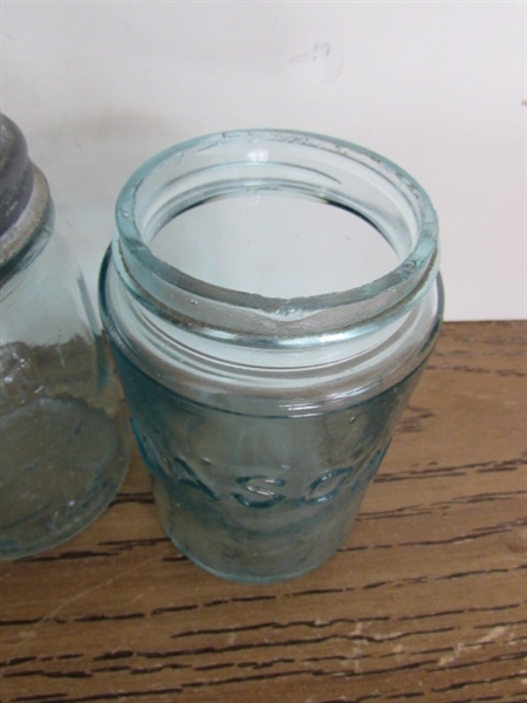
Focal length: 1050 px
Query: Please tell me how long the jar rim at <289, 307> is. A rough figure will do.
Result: My estimate is 7 centimeters.
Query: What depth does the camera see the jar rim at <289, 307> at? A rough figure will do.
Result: It's 21 centimeters away.
